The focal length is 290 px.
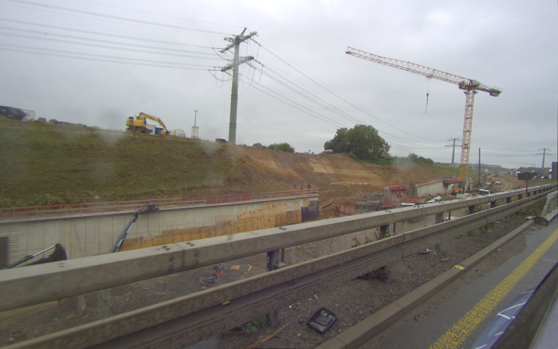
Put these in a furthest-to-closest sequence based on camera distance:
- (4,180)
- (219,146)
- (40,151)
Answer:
(219,146), (40,151), (4,180)

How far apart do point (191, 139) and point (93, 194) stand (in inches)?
1029

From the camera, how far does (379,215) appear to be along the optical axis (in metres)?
60.6

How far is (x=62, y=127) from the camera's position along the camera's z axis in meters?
46.7

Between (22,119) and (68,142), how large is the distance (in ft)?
72.6

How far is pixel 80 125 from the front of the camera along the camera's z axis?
49140 mm

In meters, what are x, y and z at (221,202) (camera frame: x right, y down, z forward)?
(-7.83, 4.37, 41.78)

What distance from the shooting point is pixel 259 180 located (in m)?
53.5

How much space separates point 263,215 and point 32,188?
97.3 feet

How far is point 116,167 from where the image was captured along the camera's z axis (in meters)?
41.1

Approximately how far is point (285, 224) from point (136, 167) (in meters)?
25.0

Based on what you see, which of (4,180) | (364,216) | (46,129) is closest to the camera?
(4,180)

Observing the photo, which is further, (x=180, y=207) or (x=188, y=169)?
(x=188, y=169)

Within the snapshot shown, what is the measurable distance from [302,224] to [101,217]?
101 ft

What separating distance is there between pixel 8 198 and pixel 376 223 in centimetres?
5157

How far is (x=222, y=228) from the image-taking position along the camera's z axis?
41.9 meters

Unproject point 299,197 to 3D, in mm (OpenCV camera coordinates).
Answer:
(4394, 4558, 52640)

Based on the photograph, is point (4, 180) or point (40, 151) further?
point (40, 151)

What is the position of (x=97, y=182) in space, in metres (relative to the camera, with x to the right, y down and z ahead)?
(-23.16, 1.45, 37.61)

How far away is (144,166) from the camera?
43.8 metres

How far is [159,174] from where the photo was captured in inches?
1718

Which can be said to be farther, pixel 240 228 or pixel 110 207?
pixel 240 228

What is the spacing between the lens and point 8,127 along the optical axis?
3923cm
